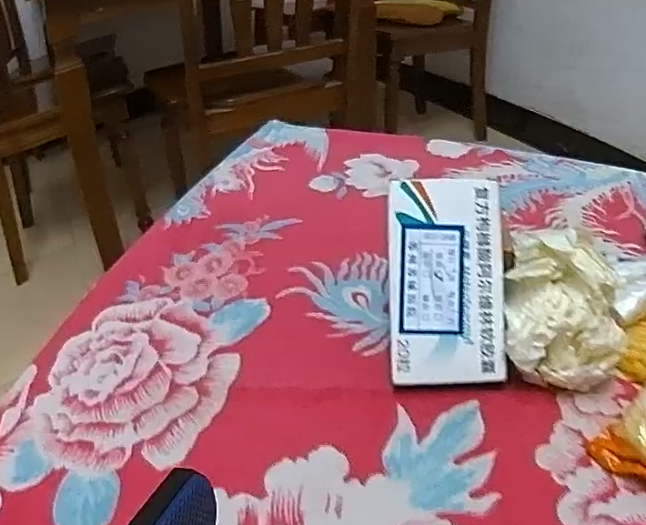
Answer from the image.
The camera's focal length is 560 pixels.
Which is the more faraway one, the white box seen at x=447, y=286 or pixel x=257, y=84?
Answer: pixel x=257, y=84
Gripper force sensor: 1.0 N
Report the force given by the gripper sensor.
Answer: The gripper force sensor reads 1.0 N.
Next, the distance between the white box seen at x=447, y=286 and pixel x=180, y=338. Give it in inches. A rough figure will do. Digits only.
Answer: 6
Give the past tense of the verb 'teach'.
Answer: Taught
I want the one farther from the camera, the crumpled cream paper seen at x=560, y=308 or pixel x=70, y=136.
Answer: pixel x=70, y=136
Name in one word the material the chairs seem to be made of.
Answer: Wood
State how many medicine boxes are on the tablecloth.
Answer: Just one
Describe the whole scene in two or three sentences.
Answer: A table is covered with a red cloth printed with pink and white flowers and blue leaves. On it are a white box with Chinese writing, a crumpled cream-coloured item and some yellow and orange items at the right edge. Brown chairs stand on a light floor in the background, near a pale wall.
